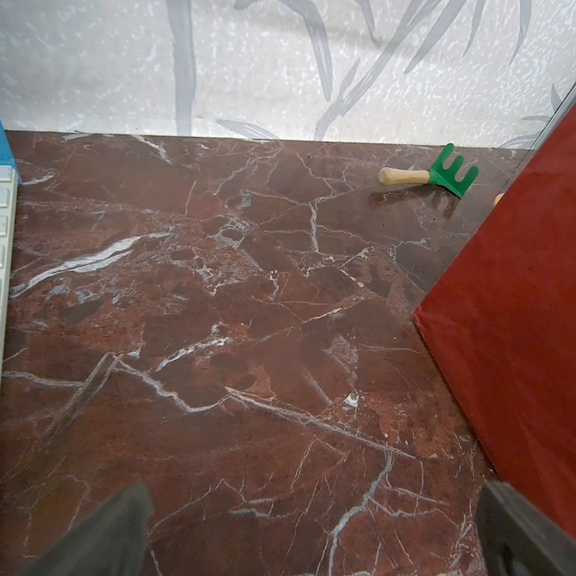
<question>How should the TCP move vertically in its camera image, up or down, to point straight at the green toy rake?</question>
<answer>up</answer>
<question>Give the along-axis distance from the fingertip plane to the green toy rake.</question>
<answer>0.414 m</answer>
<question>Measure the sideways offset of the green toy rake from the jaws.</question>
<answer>right 0.104 m</answer>
